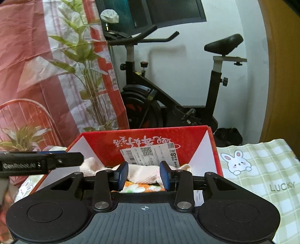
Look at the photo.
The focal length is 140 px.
Estimate the depth separation of the spot at pixel [151, 88] relative to the spot at pixel [48, 99].

about 16.1 inches

Estimate the depth separation of the spot at pixel [128, 70] relative to the spot at pixel [261, 117].

about 15.9 inches

Estimate the depth separation of the spot at pixel [249, 101] relative to the spot at pixel [77, 21].

about 8.8 inches

the camera and the spot at pixel [188, 110] less than 10 inches apart?

no

What distance is there between the spot at pixel [77, 21] and the spot at pixel [188, 110]?

about 33.2 inches

How distant is the spot at pixel [128, 70] from the spot at pixel [48, 99]?

about 23.6 inches

